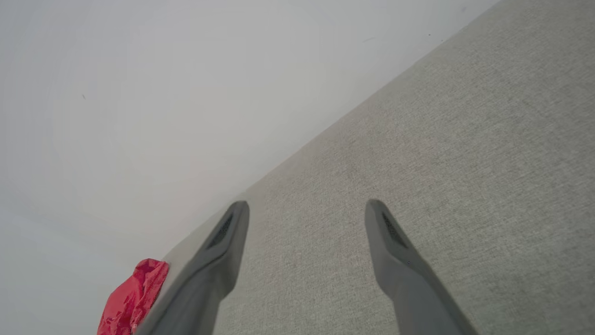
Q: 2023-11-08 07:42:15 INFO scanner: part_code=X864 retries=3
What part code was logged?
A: X864
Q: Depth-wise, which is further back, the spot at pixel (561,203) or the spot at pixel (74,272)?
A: Farther: the spot at pixel (74,272)
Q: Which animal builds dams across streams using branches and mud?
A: The beaver
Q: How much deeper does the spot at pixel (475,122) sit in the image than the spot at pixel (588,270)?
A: The spot at pixel (475,122) is 99 mm farther back.
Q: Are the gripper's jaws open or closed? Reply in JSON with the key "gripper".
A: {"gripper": "open"}
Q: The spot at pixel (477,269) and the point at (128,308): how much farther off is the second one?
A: Looks like 344 mm.
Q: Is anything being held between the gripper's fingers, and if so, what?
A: No, there is nothing between the gripper's fingers.
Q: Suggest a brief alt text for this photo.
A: Grey surface, pale wall and crumpled red item
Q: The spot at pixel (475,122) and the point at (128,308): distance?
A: My estimate is 599 mm.
